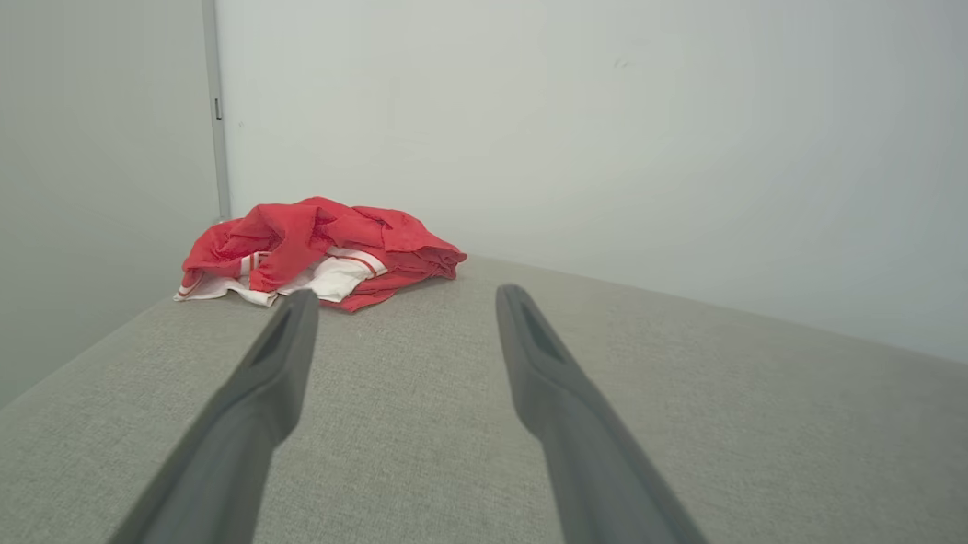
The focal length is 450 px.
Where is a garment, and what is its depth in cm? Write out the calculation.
Position in the image: (319, 246)
Endpoints: (194, 244), (460, 263)
Apparent size = sqrt((460 - 194)^2 + (263 - 244)^2) = 267 px
Actual size ≈ 27.2 cm
Distance = focal length * actual size / apparent size = 450 * 27.2 / 267 = 45.8 cm
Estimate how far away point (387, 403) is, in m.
0.306
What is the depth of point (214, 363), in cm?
33.3
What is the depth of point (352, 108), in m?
0.742
